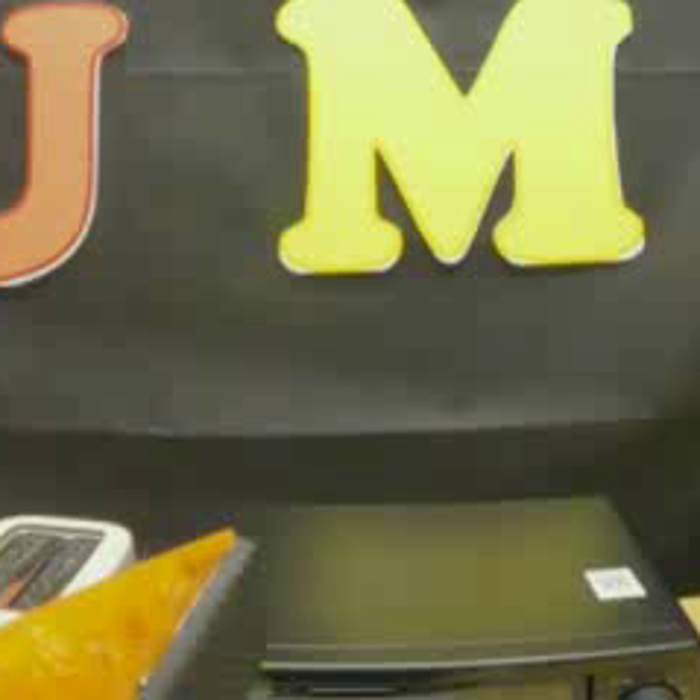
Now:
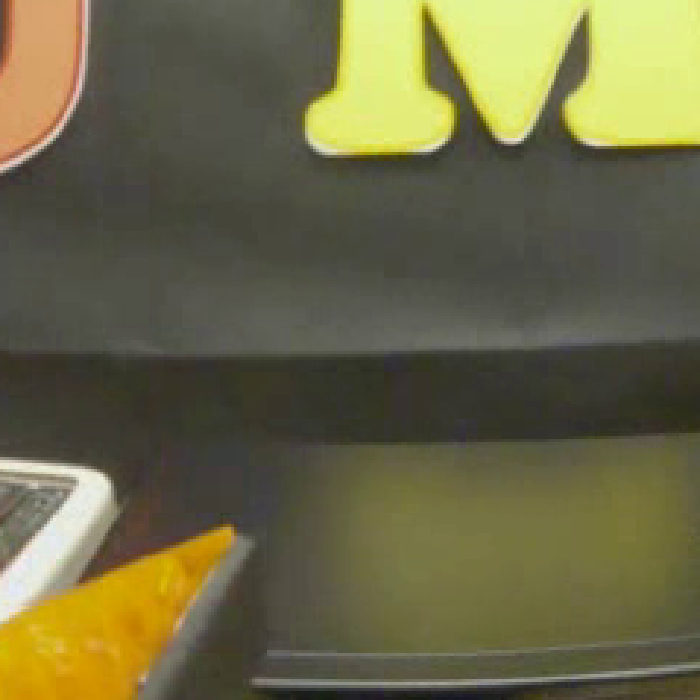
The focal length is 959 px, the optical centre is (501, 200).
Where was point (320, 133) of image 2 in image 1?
[291, 255]
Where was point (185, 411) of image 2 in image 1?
[180, 480]
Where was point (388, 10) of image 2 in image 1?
[347, 152]
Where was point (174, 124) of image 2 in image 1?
[170, 246]
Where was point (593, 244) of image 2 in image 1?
[519, 345]
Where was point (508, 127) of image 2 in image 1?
[447, 250]
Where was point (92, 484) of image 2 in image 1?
[115, 536]
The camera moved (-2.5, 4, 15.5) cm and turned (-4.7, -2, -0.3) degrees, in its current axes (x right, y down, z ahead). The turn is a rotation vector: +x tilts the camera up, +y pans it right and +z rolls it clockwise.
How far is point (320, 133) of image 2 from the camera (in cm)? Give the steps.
In image 1: (291, 255)
Lens distortion: too large to triangulate
Depth by eye: about 69.4 cm
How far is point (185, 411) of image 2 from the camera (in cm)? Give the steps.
In image 1: (180, 480)
Lens distortion: too large to triangulate
Depth by eye: about 67.6 cm
